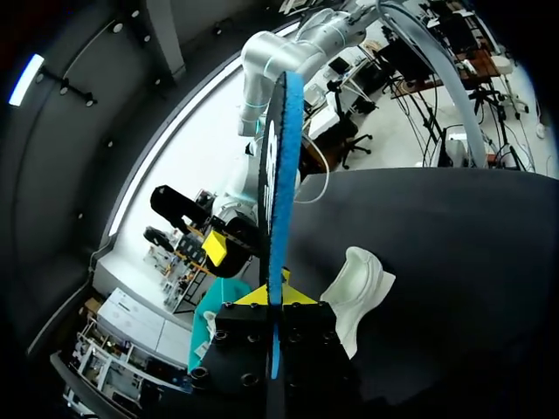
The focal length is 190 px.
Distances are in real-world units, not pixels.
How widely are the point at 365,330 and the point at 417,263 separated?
17.0 cm

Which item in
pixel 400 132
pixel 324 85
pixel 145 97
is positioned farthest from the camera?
pixel 324 85

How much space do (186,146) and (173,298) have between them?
279.0 centimetres

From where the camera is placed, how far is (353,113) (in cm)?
336.4

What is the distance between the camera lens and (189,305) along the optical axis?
3.282m

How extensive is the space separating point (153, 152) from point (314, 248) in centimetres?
294.8

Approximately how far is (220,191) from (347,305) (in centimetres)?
309.1

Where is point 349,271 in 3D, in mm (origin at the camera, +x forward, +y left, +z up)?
(333, -143, -115)

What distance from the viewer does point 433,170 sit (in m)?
0.346

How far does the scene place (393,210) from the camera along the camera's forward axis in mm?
415

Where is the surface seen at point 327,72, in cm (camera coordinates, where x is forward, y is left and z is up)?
(312.7, -111.7, 318.9)

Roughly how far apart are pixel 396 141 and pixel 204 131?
2.953 meters

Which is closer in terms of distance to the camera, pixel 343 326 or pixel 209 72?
pixel 343 326

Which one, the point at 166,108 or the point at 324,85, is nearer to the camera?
the point at 166,108

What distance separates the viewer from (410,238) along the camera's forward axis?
0.326 m

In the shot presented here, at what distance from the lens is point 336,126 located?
7.269 ft

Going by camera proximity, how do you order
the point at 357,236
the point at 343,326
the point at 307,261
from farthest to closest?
the point at 307,261 → the point at 357,236 → the point at 343,326

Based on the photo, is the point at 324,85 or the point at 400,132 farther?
the point at 324,85

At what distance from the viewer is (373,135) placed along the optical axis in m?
2.248

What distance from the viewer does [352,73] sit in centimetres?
268.7

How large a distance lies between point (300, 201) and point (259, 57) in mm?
744

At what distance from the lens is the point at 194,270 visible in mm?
2743

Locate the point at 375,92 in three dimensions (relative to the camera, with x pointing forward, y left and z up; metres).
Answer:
(2.945, -2.119, 2.625)
